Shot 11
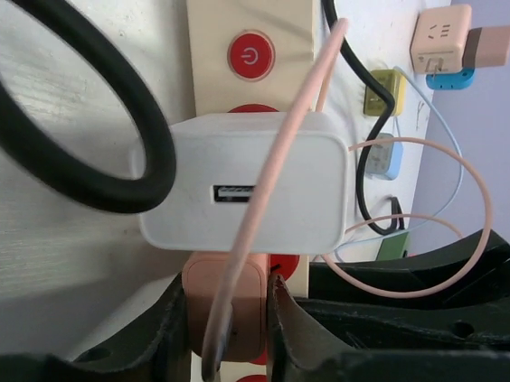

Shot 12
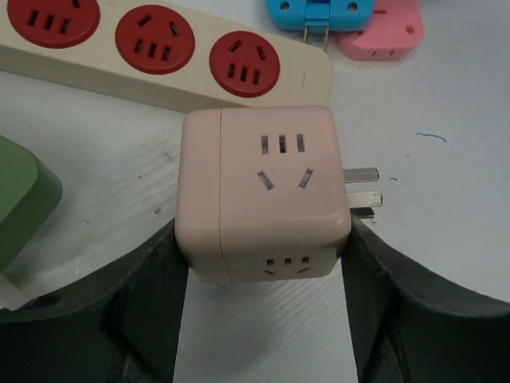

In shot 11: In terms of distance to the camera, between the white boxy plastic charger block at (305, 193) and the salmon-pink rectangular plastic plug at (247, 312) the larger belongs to the salmon-pink rectangular plastic plug.
